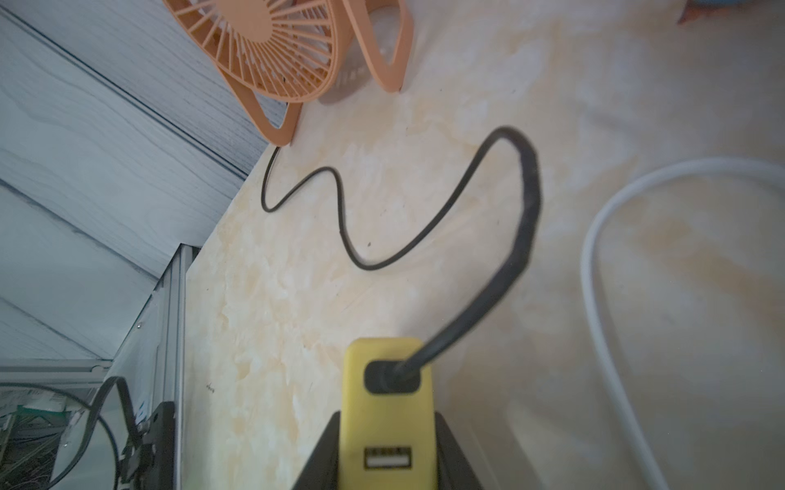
(1) TCP to the orange fan, side/vertical/depth components? Reply in plain English.
Solution: Should be 3.1 in to the left, 4.9 in up and 6.5 in forward.
